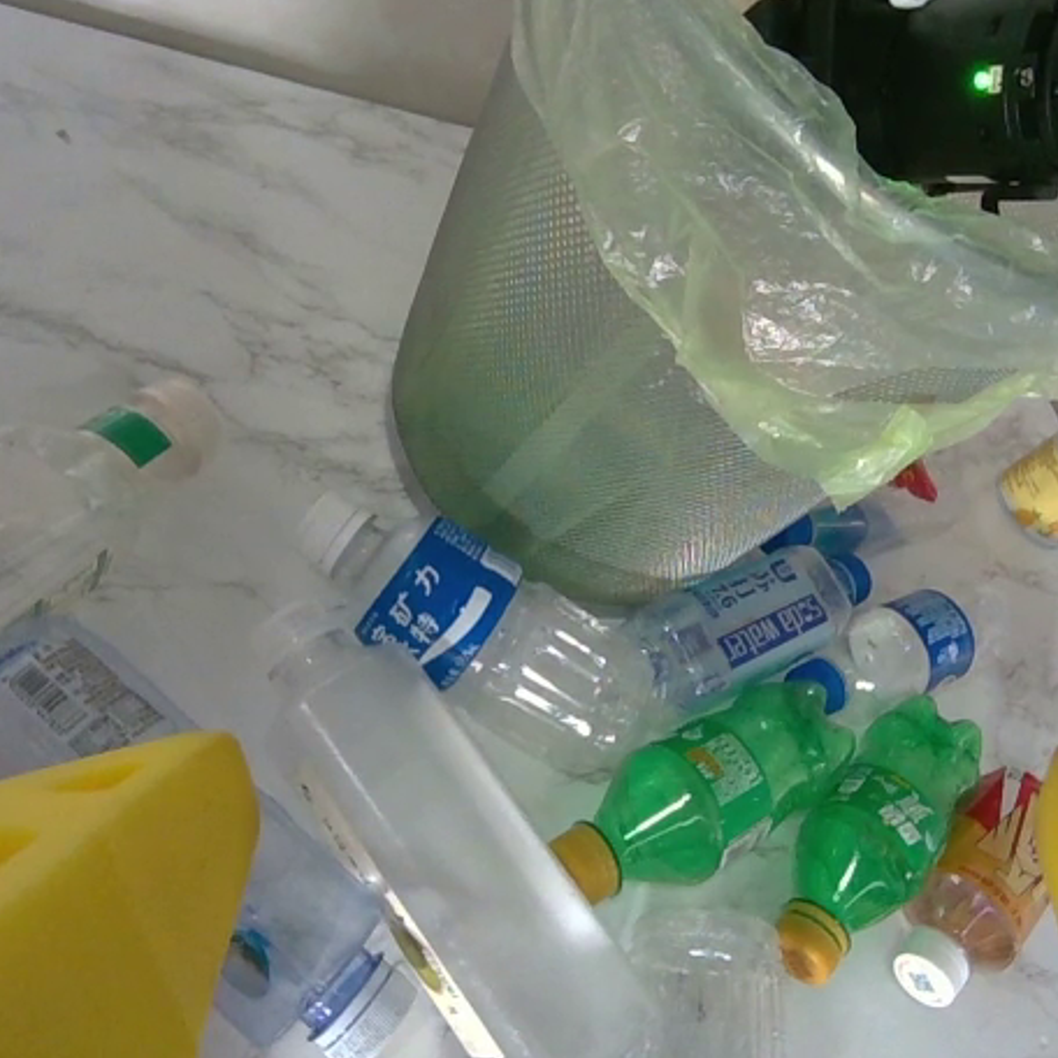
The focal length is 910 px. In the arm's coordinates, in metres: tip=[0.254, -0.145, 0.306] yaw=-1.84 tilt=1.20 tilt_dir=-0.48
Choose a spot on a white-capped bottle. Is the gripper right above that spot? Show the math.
White-capped bottle: at (15, 523)
Where the gripper would land: (224, 1030)
Offset right in the image ~ -0.115 m
Offset up in the image ~ 0.142 m
Image right, in the arm's axes = (cos(yaw), sin(yaw)) = (cos(-1.84), sin(-1.84)) = (-0.266, -0.964)
Image up, in the arm's axes = (-sin(yaw), cos(yaw)) = (0.964, -0.266)
Move = offset right * image right + offset up * image up = -0.115 * (-0.266, -0.964) + 0.142 * (0.964, -0.266) = (0.167, 0.073) m
New position = tip + move = (0.254, -0.145) + (0.167, 0.073) = (0.421, -0.072) m
Length of the move = sqrt(0.167**2 + 0.073**2) = 0.182 m
Lined up (within 0.02 m)? 0.182 >= 0.02, so no
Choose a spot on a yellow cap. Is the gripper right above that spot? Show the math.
Yellow cap: at (813, 940)
Where the gripper would land: (224, 1030)
Offset right in the image ~ 0.223 m
Offset up in the image ~ 0.046 m
Image right, in the arm's axes = (cos(yaw), sin(yaw)) = (cos(-1.84), sin(-1.84)) = (-0.266, -0.964)
Image up, in the arm's axes = (-sin(yaw), cos(yaw)) = (0.964, -0.266)
Move = offset right * image right + offset up * image up = 0.223 * (-0.266, -0.964) + 0.046 * (0.964, -0.266) = (-0.015, -0.227) m
New position = tip + move = (0.254, -0.145) + (-0.015, -0.227) = (0.239, -0.372) m
Length of the move = sqrt((-0.015)**2 + (-0.227)**2) = 0.227 m
Lined up (within 0.02 m)? 0.227 >= 0.02, so no
